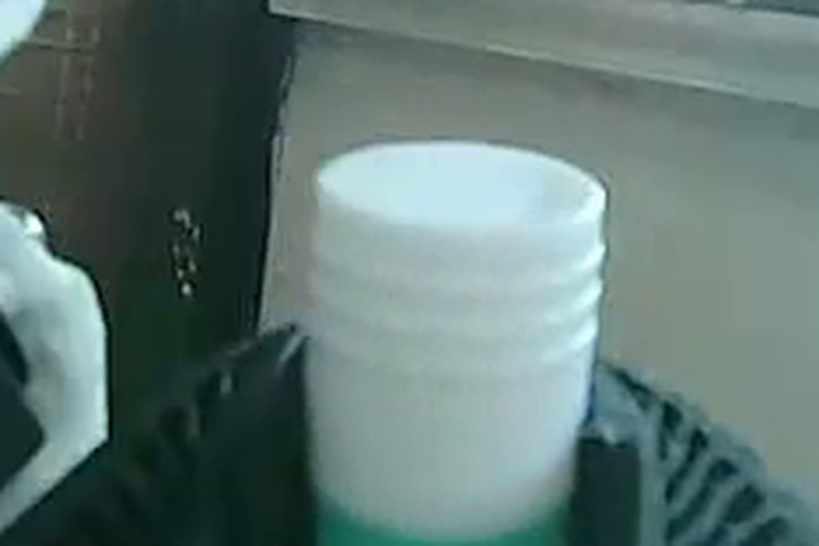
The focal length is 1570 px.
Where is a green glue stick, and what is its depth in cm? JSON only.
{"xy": [460, 250], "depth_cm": 10.2}
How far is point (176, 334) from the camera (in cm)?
73.4
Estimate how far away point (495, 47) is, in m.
0.58
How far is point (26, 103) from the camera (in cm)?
67.4
